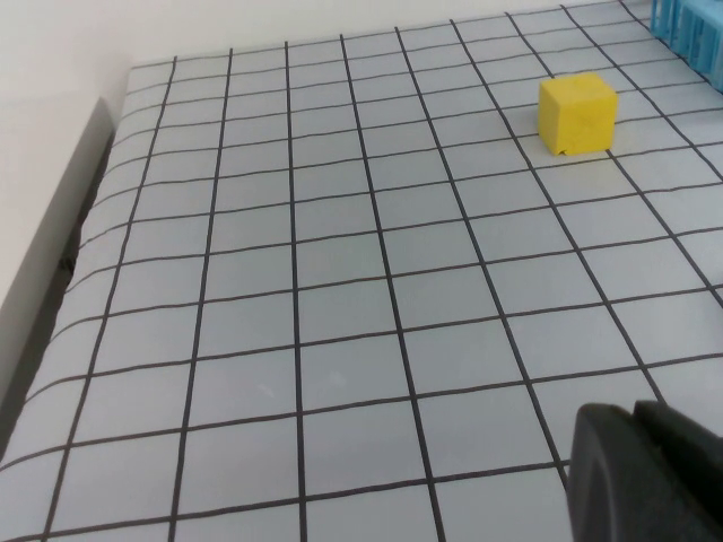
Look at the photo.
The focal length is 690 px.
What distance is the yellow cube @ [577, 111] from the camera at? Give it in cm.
Around 42.4 cm.
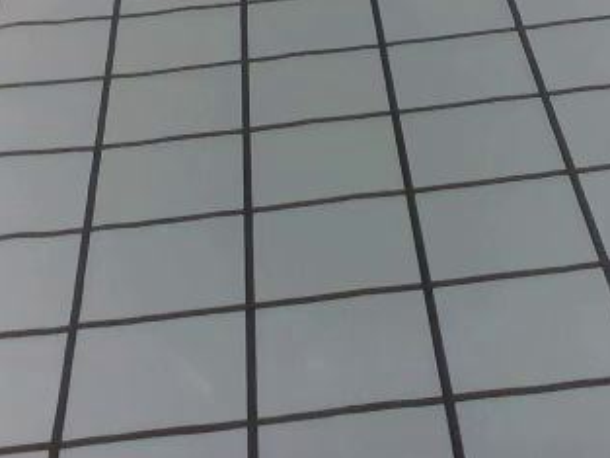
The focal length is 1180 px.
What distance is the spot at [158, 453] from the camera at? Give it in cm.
Around 30.5 cm.
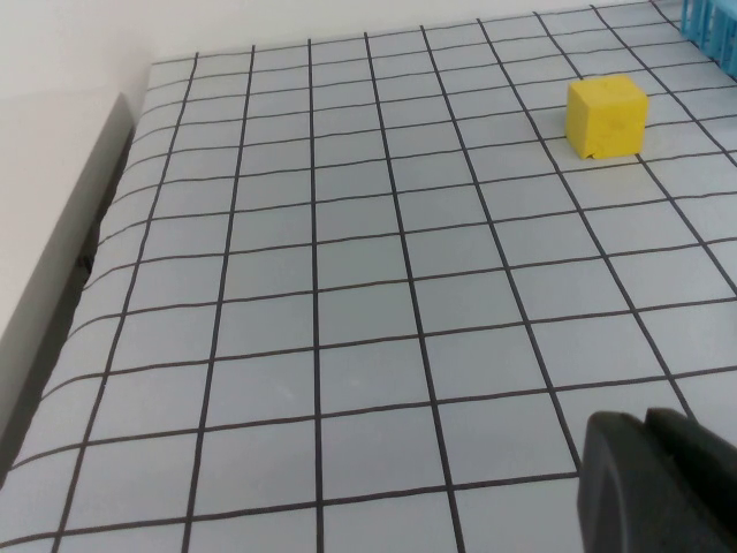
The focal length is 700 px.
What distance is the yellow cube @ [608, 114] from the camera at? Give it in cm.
Around 42.3 cm.
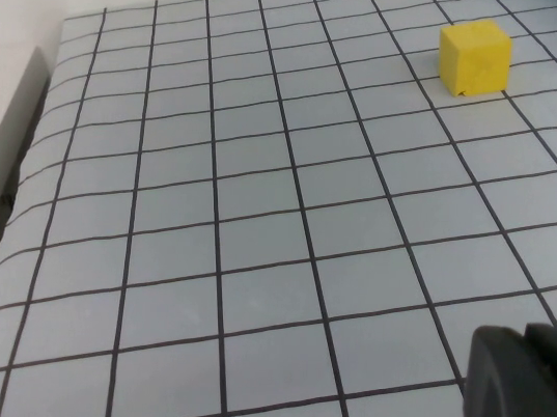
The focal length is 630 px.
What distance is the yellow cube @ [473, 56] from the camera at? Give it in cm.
Around 42.4 cm.
